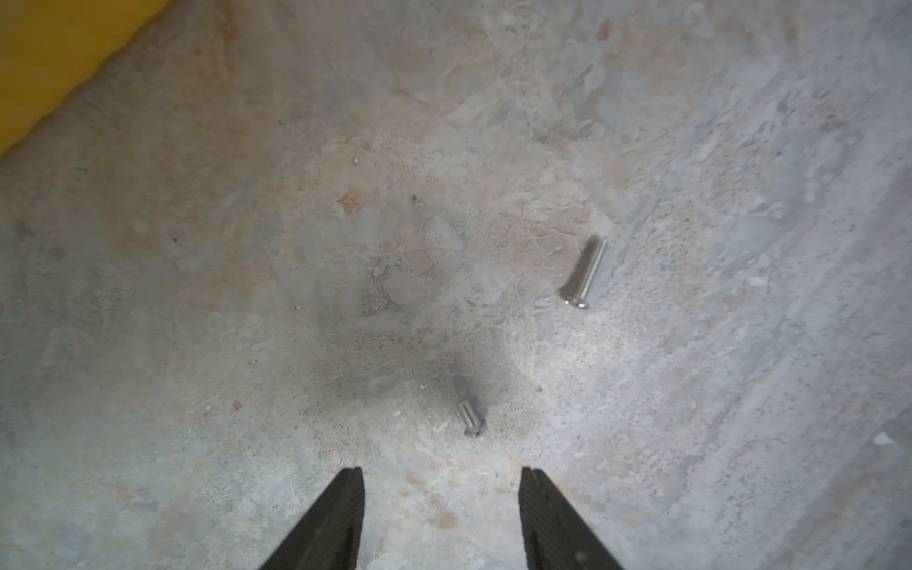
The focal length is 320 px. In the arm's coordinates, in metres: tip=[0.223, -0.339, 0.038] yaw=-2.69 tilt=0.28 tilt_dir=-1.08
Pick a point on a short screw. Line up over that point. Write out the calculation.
Short screw: pixel (470, 418)
Where the gripper would land: (445, 431)
Offset right in the picture ≈ 0.009 m
Offset up in the picture ≈ 0.005 m
Picture right, in the arm's axes = (cos(yaw), sin(yaw)) = (cos(-2.69), sin(-2.69)) = (-0.900, -0.436)
Picture up, in the arm's axes = (-sin(yaw), cos(yaw)) = (0.436, -0.900)
Move = offset right × picture right + offset up × picture up = 0.009 × (-0.900, -0.436) + 0.005 × (0.436, -0.900) = (-0.006, -0.008) m
Goal = tip + move = (0.223, -0.339) + (-0.006, -0.008) = (0.217, -0.347) m
Length of the move = √((-0.006)² + (-0.008)²) = 0.010 m
Lined up already (within 0.02 m)? 0.010 < 0.02, so yes
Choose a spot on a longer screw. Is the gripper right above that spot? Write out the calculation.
Longer screw: pixel (584, 271)
Where the gripper would land: (445, 431)
Offset right in the picture ≈ 0.046 m
Offset up in the picture ≈ 0.056 m
Picture right, in the arm's axes = (cos(yaw), sin(yaw)) = (cos(-2.69), sin(-2.69)) = (-0.900, -0.436)
Picture up, in the arm's axes = (-sin(yaw), cos(yaw)) = (0.436, -0.900)
Move = offset right × picture right + offset up × picture up = 0.046 × (-0.900, -0.436) + 0.056 × (0.436, -0.900) = (-0.017, -0.070) m
Goal = tip + move = (0.223, -0.339) + (-0.017, -0.070) = (0.206, -0.409) m
Length of the move = √((-0.017)² + (-0.070)²) = 0.072 m
Lined up (within 0.02 m)? 0.072 ≥ 0.02, so no
